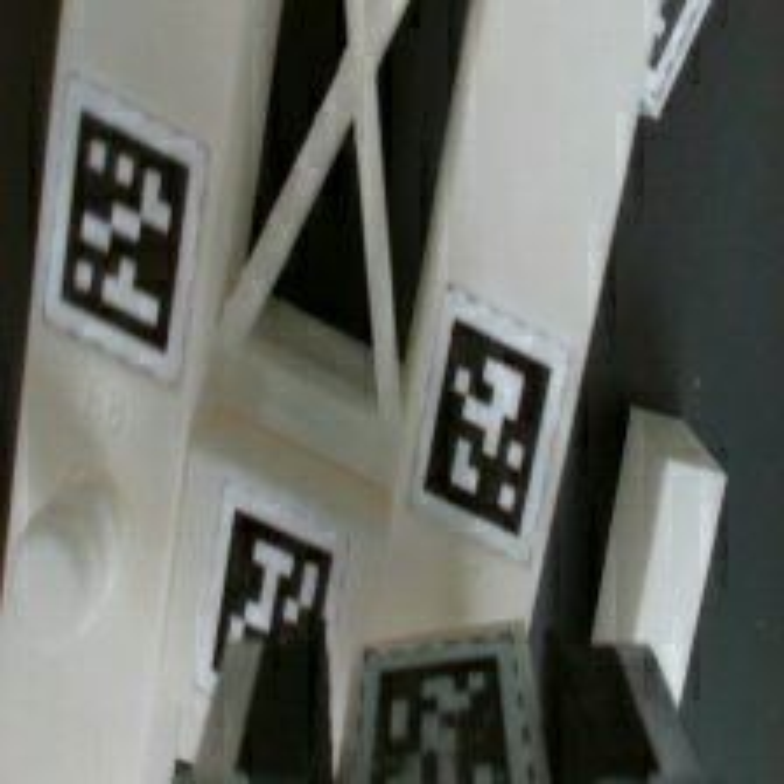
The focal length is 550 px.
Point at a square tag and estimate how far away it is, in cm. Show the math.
Pixel: (127, 201)
Opposite edges: (54, 220), (192, 241)
Size in pixels = √((192 - 54)² + (241 - 220)²) = 140 px
Real size ≈ 3.3 cm
Depth = focal length × real size / size in pixels = 550 × 3.3 / 140 = 13.0 cm
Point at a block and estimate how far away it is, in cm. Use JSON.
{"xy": [670, 491], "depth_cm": 18.2}
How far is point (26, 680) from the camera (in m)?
0.147
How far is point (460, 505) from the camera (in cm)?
14.6
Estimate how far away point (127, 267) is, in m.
0.135
